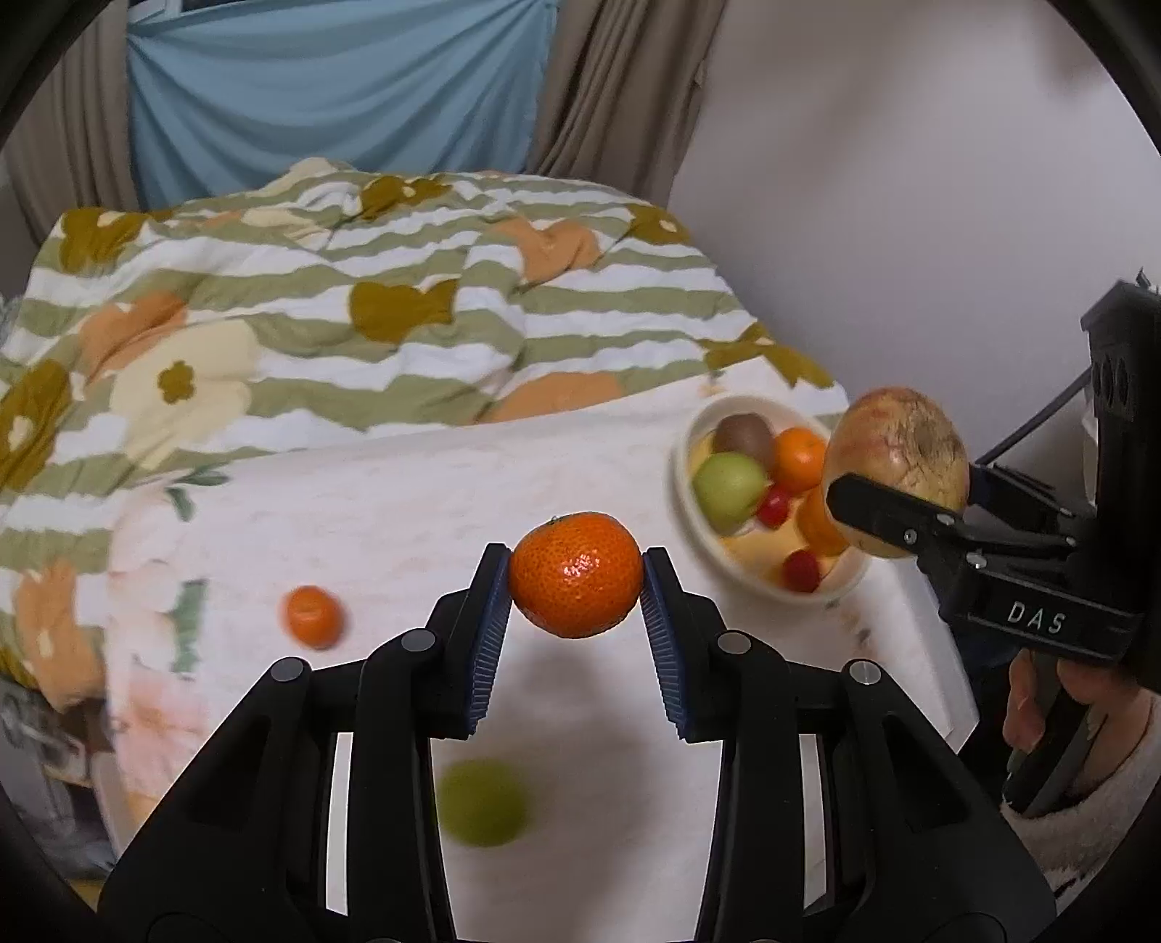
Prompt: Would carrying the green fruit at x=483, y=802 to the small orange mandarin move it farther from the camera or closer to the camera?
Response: closer

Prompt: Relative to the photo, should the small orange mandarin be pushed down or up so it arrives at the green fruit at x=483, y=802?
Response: down

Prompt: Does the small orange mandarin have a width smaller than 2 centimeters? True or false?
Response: false

